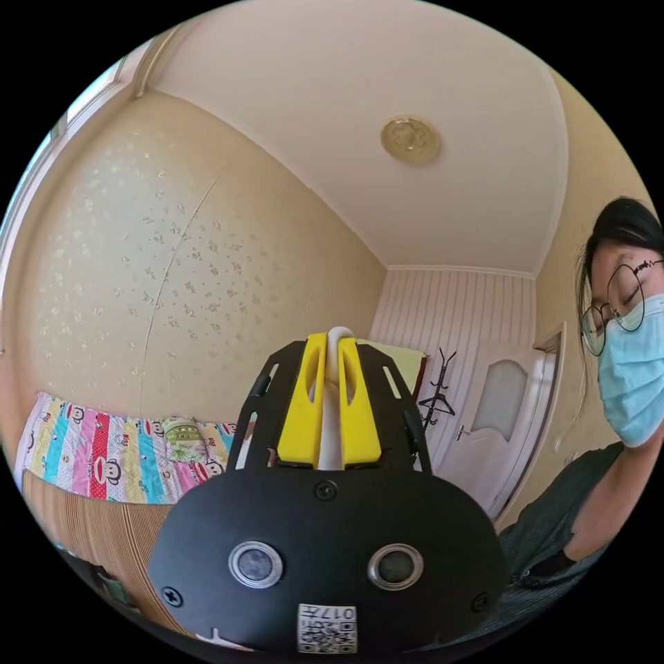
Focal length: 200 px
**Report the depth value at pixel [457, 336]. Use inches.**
approximately 88.7 in

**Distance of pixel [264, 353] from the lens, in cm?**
approximately 188.6 cm

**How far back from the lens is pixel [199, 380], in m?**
approximately 1.416 m

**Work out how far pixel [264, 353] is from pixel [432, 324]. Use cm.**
approximately 218.5 cm

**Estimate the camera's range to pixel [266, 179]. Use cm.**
approximately 146.3 cm

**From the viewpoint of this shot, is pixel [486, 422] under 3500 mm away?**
yep

